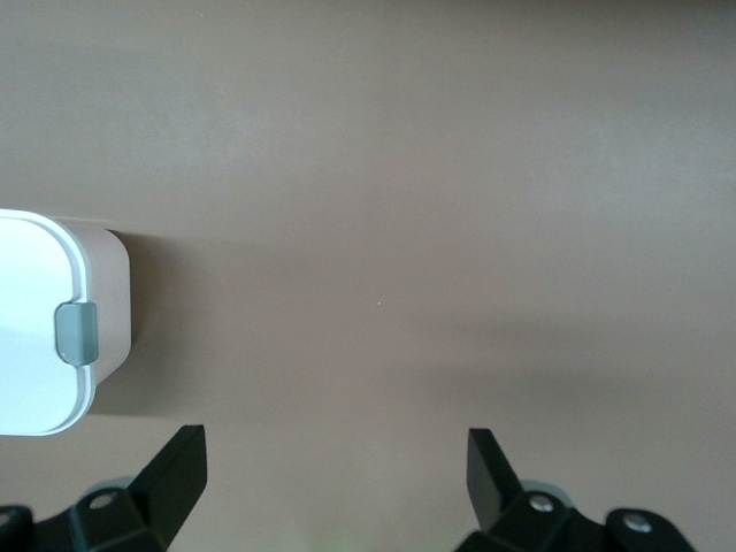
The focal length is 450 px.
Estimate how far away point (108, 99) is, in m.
0.553
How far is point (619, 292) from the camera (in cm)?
60.2
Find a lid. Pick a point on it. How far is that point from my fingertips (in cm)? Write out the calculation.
Where the fingertips would meet: pixel (341, 439), depth ≈ 16.4 cm
Lid: pixel (47, 313), depth ≈ 43.7 cm
Ahead = object depth - fingertip depth = 43.7 - 16.4 = 27.3 cm
Right of the fingertips ≈ -31.0 cm
Down from the fingertips ≈ -2.4 cm
Distance = √(ahead² + right² + down²) = √(27.3² + (-31.0)² + (-2.4)²) = 41.4 cm
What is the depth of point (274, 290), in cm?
59.4
